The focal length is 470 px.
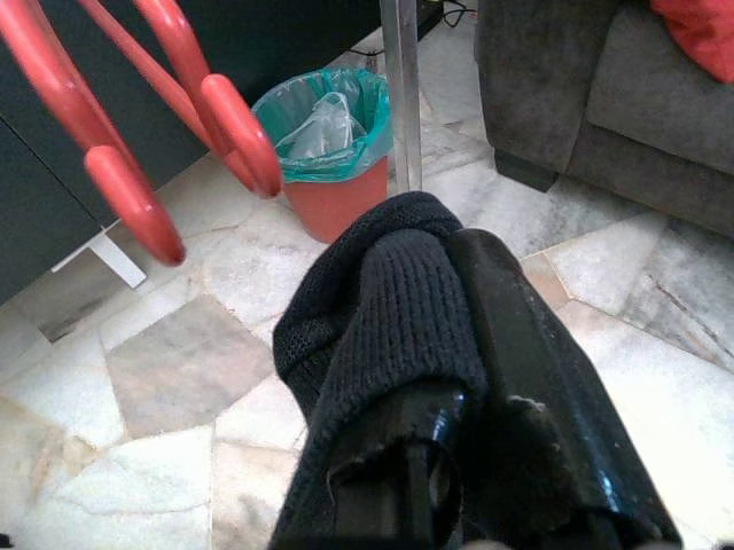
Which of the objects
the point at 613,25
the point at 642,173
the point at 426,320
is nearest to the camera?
the point at 426,320

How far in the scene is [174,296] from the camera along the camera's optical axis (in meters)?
0.933

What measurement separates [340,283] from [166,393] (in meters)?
0.828

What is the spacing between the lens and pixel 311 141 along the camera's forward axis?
0.833m

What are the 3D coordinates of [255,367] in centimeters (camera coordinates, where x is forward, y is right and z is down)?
(82.0, -19.8, 17.3)

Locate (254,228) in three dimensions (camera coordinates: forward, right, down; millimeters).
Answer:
(1008, -246, -87)

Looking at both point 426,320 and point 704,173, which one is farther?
point 704,173

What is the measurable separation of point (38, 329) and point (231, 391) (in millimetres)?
455

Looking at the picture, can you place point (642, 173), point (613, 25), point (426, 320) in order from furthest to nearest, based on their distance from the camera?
point (642, 173)
point (613, 25)
point (426, 320)

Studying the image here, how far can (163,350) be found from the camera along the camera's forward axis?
866 mm

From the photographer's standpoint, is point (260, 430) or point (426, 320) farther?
point (260, 430)

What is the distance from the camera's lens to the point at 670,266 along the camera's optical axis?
32.37 inches

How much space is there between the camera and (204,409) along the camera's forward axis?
0.790m

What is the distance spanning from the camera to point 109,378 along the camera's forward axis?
0.849 metres

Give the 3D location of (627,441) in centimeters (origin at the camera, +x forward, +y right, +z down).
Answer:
(6.8, 3.8, 2.5)

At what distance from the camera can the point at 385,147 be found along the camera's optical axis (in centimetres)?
71.8

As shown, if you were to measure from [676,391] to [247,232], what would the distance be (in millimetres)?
830

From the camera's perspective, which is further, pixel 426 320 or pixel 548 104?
pixel 548 104

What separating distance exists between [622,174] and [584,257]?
158mm

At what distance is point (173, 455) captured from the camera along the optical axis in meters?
0.754

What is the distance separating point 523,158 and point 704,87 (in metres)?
0.355

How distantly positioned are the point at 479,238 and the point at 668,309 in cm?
84.1

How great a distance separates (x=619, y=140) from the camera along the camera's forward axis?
0.726 metres
